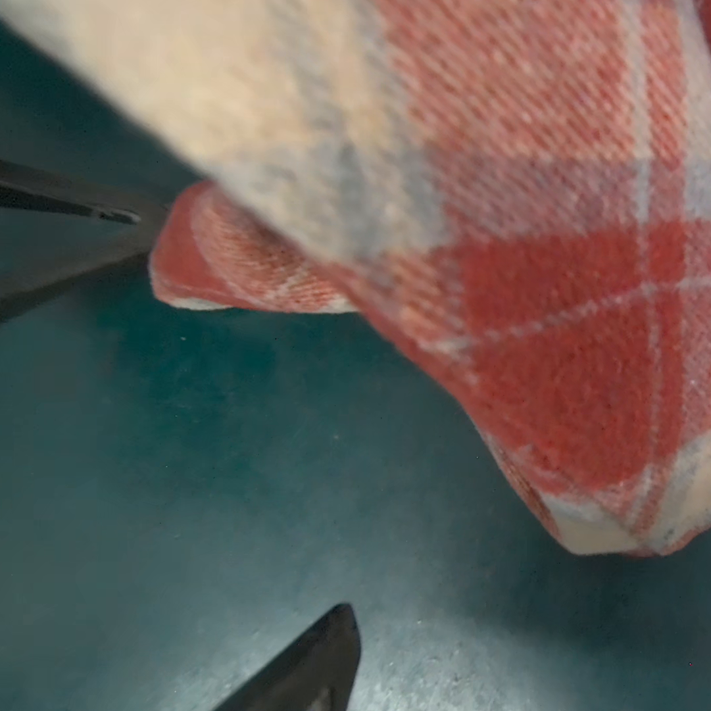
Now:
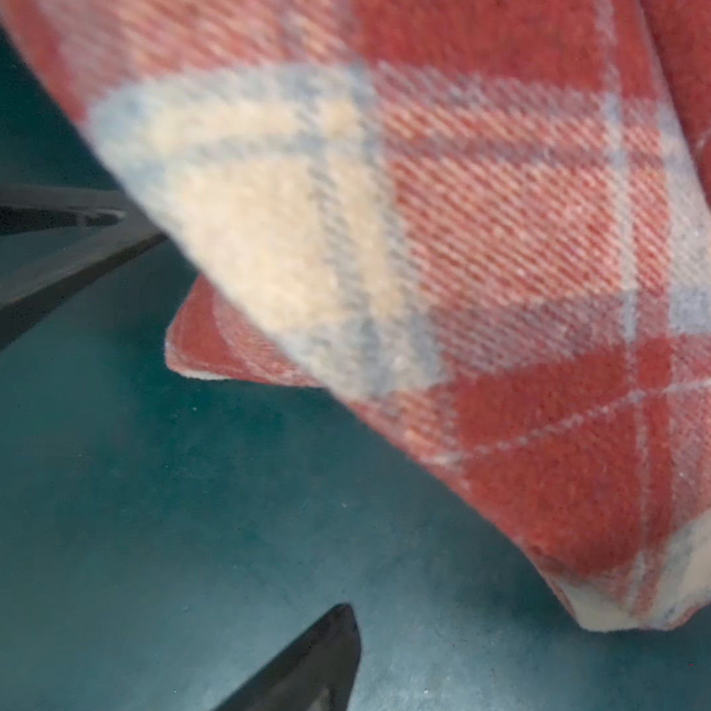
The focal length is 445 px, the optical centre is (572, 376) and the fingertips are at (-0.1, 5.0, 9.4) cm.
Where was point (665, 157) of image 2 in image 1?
out of view
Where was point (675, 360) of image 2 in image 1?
[689, 250]
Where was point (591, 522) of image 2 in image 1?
[604, 428]
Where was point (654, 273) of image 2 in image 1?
[669, 140]
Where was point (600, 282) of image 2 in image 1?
[611, 144]
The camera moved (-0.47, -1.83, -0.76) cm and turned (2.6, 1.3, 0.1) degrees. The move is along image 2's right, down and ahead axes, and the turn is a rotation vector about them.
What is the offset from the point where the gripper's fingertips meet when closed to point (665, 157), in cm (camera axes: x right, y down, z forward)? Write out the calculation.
In image 1: out of view, so can't triangulate
Depth by eye ≈ 8.0 cm
Right of the camera ≈ 1.7 cm
Down from the camera ≈ -3.7 cm
From the fingertips = (right, down, depth) - fingertips = (1.7, -3.7, 8.0) - (-0.1, 5.0, 9.4) = (1.8, -8.7, -1.4) cm
Between the fingers? no
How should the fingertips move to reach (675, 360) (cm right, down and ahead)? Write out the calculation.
In image 1: (689, 250)
Lens distortion: small
Corrected for the turn = (689, 250) rotated by (-2.6, -1.3, -0.1) degrees = (677, 272)
Shift in y = 272 - 360 = -88 px
Pixels from centre = 272 - 376 = -104 px
Depth = (focal length × move down - pixels from centre × move ahead) / shift = (445 × (-1.83) - (-104) × (-0.76)) / (-88) = (-814.35 - 79.04) / (-88) = -893.39 / (-88) = 10.2 cm
Right of the camera = (x - centre x) × depth / focal length = (675 - 572) × 10.2 / 445 = 2.4 cm
Down from the camera = (y - centre y) × depth / focal length = (360 - 376) × 10.2 / 445 = -0.4 cm
From the fingertips = (right, down, depth) - fingertips = (2.4, -0.4, 10.2) - (-0.1, 5.0, 9.4) = (2.5, -5.4, 0.8) cm
Between the fingers? no
